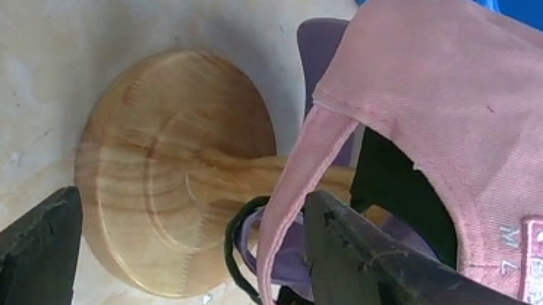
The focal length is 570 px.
Input: Sighting down the gripper, is the pink cap within 4.5 cm of that line? (Y/N)
Output: N
Input: If the gripper moves 5.7 cm in the direction it points, is it still short of the pink cap, or not? (Y/N)
Output: N
